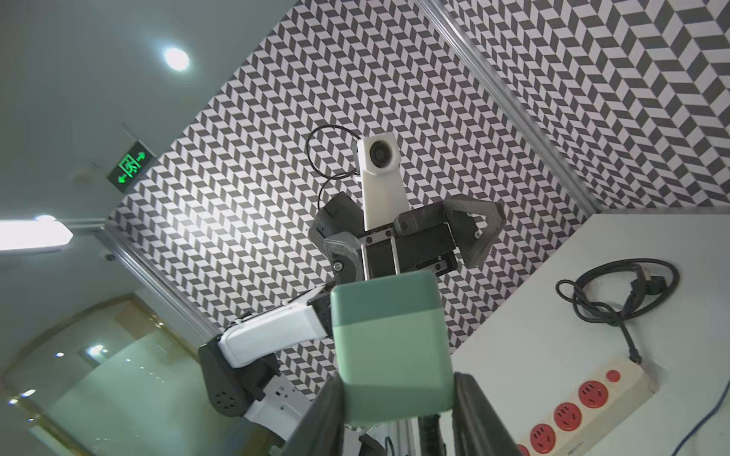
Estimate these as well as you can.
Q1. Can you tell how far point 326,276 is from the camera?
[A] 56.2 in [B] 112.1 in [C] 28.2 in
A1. [C]

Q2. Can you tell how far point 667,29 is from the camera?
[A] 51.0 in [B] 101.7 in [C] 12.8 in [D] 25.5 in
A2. [C]

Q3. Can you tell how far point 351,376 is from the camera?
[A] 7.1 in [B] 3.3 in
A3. [B]

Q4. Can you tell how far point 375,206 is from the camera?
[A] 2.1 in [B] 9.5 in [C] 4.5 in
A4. [B]

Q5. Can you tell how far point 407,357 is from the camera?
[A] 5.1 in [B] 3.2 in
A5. [B]

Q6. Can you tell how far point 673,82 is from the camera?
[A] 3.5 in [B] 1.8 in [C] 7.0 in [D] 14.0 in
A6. [D]

